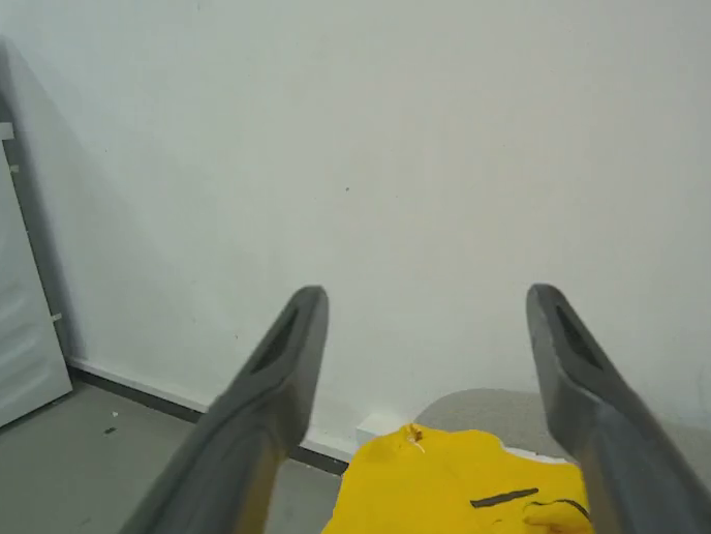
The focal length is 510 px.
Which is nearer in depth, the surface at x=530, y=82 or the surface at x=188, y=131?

surface at x=530, y=82

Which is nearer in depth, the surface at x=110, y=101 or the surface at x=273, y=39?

surface at x=273, y=39

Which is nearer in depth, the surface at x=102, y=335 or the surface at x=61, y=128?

surface at x=61, y=128

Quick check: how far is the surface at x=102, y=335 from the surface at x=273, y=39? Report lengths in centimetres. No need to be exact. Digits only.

93

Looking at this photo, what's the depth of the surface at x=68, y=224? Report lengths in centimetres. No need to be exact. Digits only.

129

